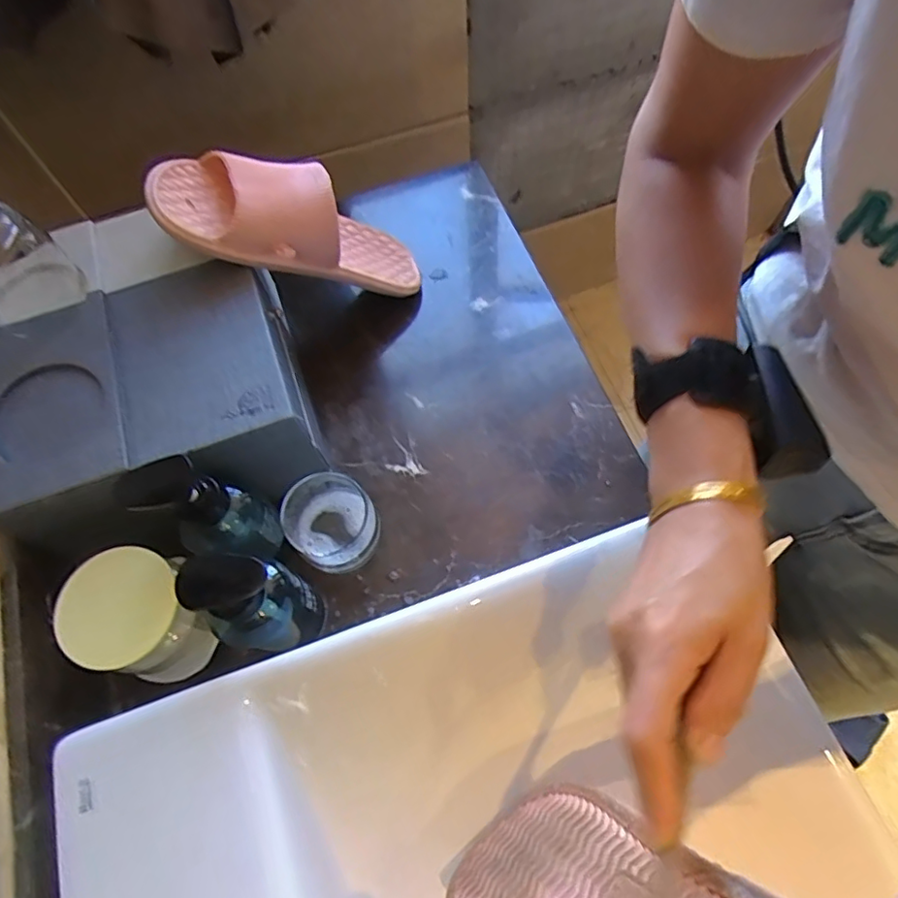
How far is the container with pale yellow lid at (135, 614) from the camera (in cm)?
43.9
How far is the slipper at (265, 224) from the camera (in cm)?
52.7
